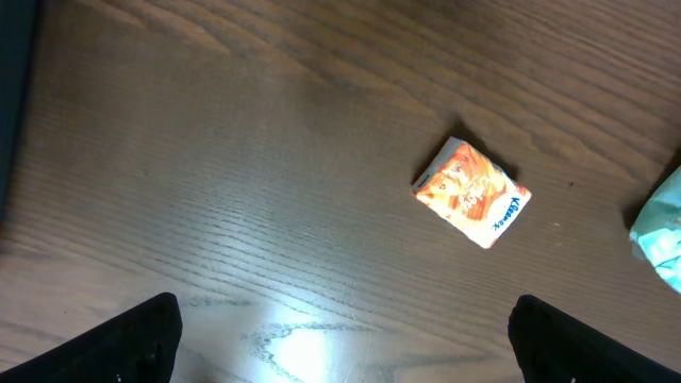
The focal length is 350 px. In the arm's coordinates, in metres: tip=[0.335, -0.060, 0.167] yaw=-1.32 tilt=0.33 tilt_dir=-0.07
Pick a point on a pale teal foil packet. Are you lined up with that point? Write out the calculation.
Pale teal foil packet: at (655, 230)
Spot straight below the gripper: (317, 203)
Error right in the image ≈ 0.269 m
Error up in the image ≈ -0.019 m
Image right, in the arm's axes = (cos(yaw), sin(yaw)) = (cos(-1.32), sin(-1.32)) = (0.248, -0.969)
Image up, in the arm's axes = (-sin(yaw), cos(yaw)) = (0.969, 0.248)
Move = error right · image right + error up · image up = 0.269 · (0.248, -0.969) + (-0.019) · (0.969, 0.248) = (0.048, -0.265) m
Goal = tip + move = (0.335, -0.060) + (0.048, -0.265) = (0.383, -0.325) m
Length of the move = √(0.048² + (-0.265)²) = 0.269 m
Lined up (within 0.02 m)? 0.269 ≥ 0.02, so no
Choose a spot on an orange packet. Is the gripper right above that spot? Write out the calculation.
Orange packet: at (464, 187)
Spot straight below the gripper: (317, 203)
Error right in the image ≈ 0.102 m
Error up in the image ≈ 0.017 m
Image right, in the arm's axes = (cos(yaw), sin(yaw)) = (cos(-1.32), sin(-1.32)) = (0.248, -0.969)
Image up, in the arm's axes = (-sin(yaw), cos(yaw)) = (0.969, 0.248)
Move = error right · image right + error up · image up = 0.102 · (0.248, -0.969) + 0.017 · (0.969, 0.248) = (0.042, -0.095) m
Goal = tip + move = (0.335, -0.060) + (0.042, -0.095) = (0.377, -0.155) m
Length of the move = √(0.042² + (-0.095)²) = 0.104 m
Lined up (within 0.02 m)? 0.104 ≥ 0.02, so no
